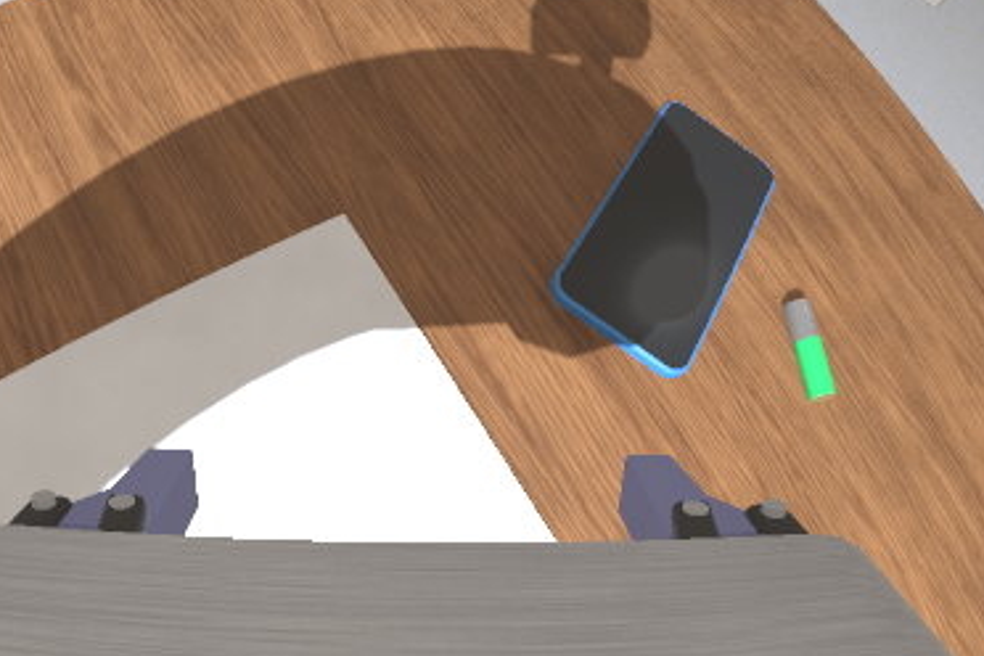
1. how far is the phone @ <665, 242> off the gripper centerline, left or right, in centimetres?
right by 12.0 centimetres
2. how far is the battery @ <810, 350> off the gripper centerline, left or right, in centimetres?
right by 19.2 centimetres
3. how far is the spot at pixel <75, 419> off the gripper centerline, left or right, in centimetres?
left by 13.1 centimetres
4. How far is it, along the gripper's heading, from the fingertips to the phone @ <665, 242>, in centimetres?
22.4 centimetres
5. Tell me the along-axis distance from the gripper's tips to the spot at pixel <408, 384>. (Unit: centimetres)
16.2 centimetres
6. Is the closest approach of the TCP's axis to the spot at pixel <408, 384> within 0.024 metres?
no
